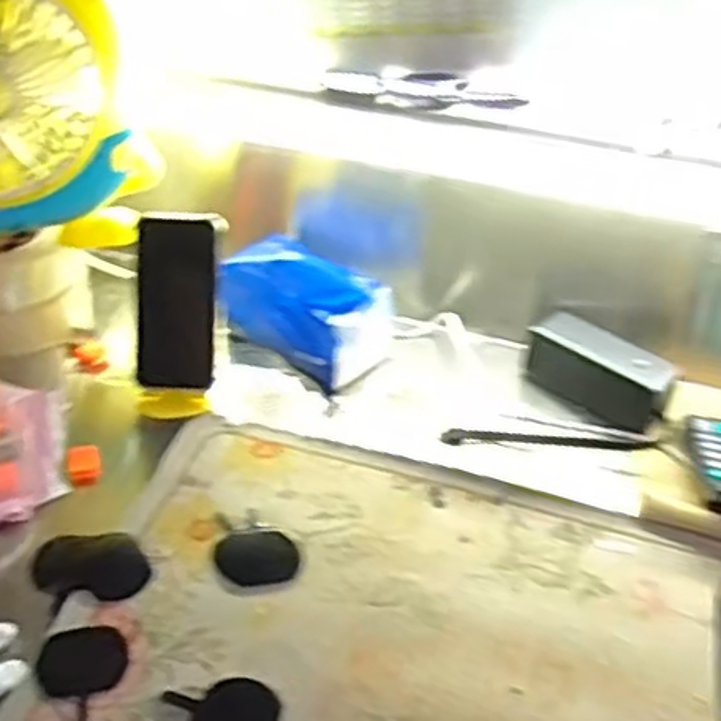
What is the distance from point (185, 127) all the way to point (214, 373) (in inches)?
13.44

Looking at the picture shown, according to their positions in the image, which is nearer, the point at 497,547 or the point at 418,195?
the point at 497,547

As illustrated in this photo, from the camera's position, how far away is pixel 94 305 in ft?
3.067

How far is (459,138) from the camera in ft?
3.030

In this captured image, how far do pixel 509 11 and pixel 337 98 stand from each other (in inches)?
7.06

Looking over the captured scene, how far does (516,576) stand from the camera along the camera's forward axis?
69.1cm

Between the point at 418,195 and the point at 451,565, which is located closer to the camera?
the point at 451,565

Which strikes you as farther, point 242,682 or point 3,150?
point 3,150

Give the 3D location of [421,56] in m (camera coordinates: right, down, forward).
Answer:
(0.053, -0.269, 0.824)

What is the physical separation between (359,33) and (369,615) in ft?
1.626

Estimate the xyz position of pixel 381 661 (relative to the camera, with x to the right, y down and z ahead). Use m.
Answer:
(0.013, 0.190, 0.614)

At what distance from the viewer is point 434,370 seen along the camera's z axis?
902 millimetres

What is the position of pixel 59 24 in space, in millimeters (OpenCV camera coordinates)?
(-251, -280, 762)

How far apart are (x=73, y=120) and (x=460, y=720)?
2.089ft

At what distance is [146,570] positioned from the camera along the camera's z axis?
0.656 meters

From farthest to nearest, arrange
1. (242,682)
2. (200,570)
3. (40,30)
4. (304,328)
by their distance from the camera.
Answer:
(304,328), (40,30), (200,570), (242,682)

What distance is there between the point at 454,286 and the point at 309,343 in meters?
0.196

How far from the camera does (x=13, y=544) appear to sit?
0.679m

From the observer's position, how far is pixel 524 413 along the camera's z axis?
897 mm

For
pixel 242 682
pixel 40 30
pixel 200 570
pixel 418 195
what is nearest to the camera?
pixel 242 682

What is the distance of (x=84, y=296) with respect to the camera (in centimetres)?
90.6

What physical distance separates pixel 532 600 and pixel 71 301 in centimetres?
49.8

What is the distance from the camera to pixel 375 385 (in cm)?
86.6
